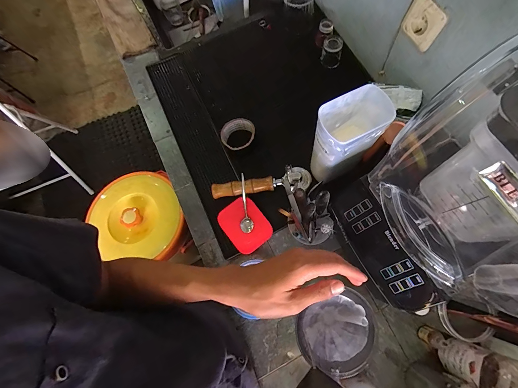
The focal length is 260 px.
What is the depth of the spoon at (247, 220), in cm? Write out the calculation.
Opposite edges: (243, 173), (242, 232)
True size across the line of sight ≈ 13.2 cm
Size in pixels = √((243 − 242)² + (232 − 173)²) = 59 px
Distance = focal length × true size / size in pixels = 260 × 13.2 / 59 = 58.2 cm
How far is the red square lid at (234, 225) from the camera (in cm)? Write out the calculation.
Opposite edges: (228, 205), (260, 246)
True size across the line of sight ≈ 11.7 cm
Size in pixels = √((260 − 228)² + (246 − 205)²) = 52 px
Distance = focal length × true size / size in pixels = 260 × 11.7 / 52 = 58.5 cm
